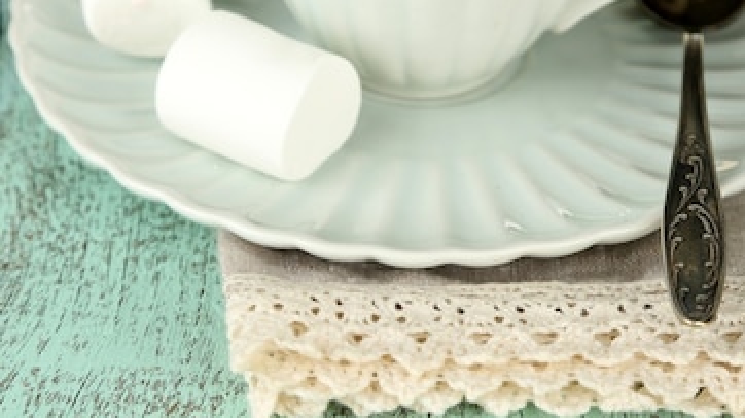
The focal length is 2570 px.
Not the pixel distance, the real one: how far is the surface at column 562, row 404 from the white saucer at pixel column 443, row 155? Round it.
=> 6 centimeters.
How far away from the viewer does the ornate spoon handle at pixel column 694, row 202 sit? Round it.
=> 44 centimeters.
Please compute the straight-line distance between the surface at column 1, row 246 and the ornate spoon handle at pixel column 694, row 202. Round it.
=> 13 centimeters.
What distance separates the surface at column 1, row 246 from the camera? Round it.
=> 47 centimeters.
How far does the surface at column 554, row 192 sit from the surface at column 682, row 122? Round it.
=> 3 centimeters.
